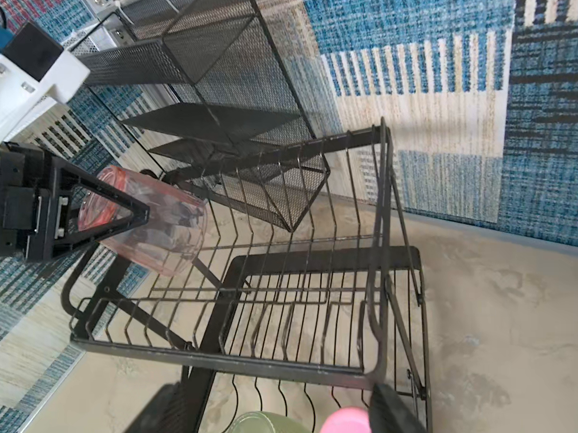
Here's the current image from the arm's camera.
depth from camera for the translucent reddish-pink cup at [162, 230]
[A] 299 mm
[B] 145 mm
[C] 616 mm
A
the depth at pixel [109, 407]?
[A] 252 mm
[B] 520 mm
B
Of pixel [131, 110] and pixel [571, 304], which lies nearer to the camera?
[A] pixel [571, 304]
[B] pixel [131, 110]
A
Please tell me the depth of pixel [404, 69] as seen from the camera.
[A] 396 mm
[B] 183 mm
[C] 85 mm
A
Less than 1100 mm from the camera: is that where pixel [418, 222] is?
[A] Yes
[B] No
A
